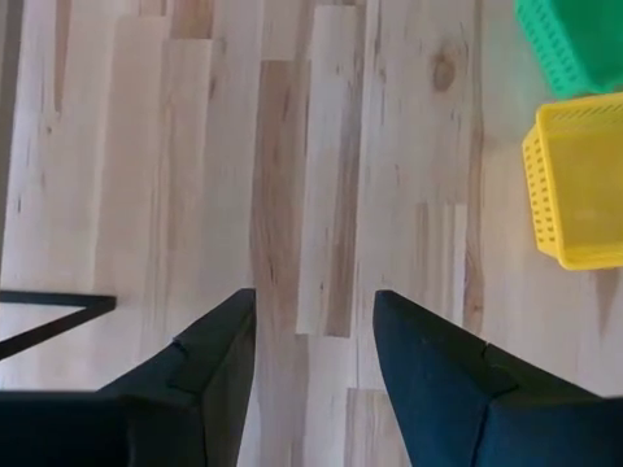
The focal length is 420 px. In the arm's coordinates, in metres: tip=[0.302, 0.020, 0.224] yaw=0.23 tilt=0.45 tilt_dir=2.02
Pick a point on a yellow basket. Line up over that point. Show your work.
Yellow basket: pixel (609, 143)
Going straight down, the gripper lands at: (329, 285)
Offset right in the image ~ 0.222 m
Offset up in the image ~ 0.110 m
Image right, in the arm's axes = (cos(yaw), sin(yaw)) = (cos(0.23), sin(0.23)) = (0.974, 0.228)
Image up, in the arm's axes = (-sin(yaw), cos(yaw)) = (-0.228, 0.974)
Move = offset right * image right + offset up * image up = 0.222 * (0.974, 0.228) + 0.110 * (-0.228, 0.974) = (0.191, 0.158) m
New position = tip + move = (0.302, 0.020) + (0.191, 0.158) = (0.493, 0.178) m
Length of the move = sqrt(0.191**2 + 0.158**2) = 0.248 m
Lined up before moving (within 0.02 m)? 0.248 >= 0.02, so no
